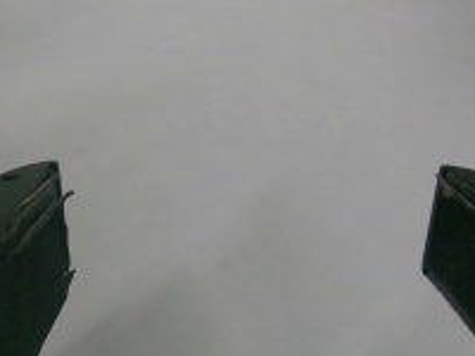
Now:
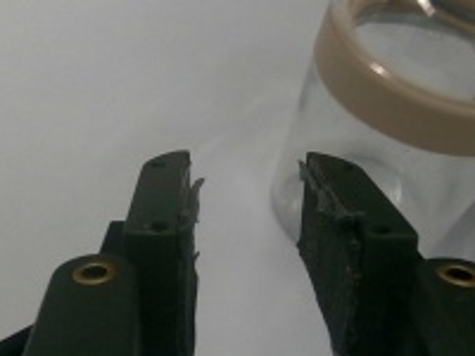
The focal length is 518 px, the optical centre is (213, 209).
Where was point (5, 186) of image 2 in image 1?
out of view
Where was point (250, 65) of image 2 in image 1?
out of view
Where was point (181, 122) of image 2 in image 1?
out of view
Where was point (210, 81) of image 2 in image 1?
out of view
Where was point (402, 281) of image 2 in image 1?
on the gripper
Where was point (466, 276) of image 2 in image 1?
on the gripper
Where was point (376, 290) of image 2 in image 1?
on the gripper
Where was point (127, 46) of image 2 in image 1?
out of view
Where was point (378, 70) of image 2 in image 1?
out of view
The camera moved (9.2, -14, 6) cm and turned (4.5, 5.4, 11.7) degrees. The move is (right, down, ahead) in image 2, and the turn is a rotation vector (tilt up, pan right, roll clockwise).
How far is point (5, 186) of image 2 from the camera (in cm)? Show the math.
Match in image 1: out of view, so can't triangulate
Depth ~ 22.8 cm
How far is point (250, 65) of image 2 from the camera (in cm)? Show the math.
Match in image 1: out of view, so can't triangulate
Depth ~ 30.2 cm
